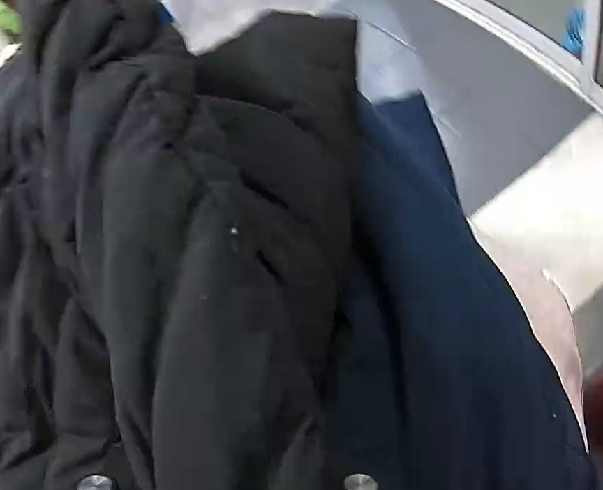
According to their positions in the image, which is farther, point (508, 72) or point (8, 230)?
point (508, 72)

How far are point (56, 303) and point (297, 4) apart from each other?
1977 mm

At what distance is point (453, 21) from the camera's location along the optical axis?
1.322 metres

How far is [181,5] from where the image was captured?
7.392 ft

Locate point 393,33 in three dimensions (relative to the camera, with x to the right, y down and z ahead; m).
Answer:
(0.361, -0.774, 1.427)

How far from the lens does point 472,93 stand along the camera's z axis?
1.208m

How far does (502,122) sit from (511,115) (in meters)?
0.039

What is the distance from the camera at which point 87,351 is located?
0.339 feet

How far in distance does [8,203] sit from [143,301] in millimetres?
81

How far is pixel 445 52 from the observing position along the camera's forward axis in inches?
51.01

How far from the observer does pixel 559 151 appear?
1058 millimetres

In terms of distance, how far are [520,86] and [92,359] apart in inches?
54.28

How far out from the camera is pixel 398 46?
139.4 centimetres

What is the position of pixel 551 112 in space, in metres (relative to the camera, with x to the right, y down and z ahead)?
(0.745, -0.402, 1.074)

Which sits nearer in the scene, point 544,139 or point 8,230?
point 8,230

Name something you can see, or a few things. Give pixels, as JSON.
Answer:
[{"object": "dark blue garment", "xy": [449, 330]}]

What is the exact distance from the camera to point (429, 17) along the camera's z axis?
1379 mm
